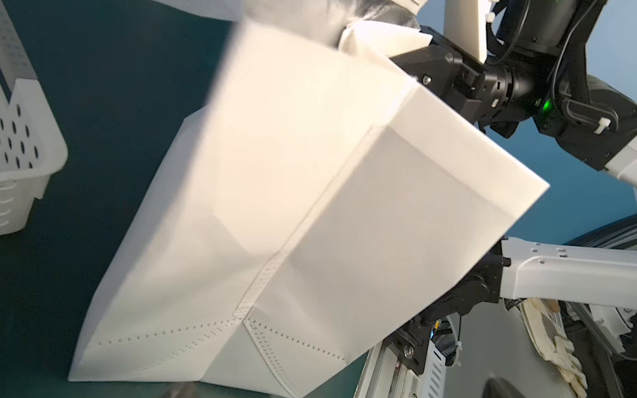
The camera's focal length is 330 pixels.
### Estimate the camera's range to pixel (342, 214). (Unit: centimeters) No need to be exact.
16 centimetres from the camera.

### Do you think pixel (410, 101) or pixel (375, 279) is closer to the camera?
Pixel (410, 101) is the nearer one.

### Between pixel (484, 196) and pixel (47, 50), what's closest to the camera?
Pixel (484, 196) is in front.

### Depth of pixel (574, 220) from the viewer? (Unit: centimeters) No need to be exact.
It's roughly 63 centimetres from the lens.

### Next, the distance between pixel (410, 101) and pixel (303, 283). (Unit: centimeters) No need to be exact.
Roughly 11 centimetres.

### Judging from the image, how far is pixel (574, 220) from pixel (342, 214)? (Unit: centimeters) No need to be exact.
The distance is about 70 centimetres.

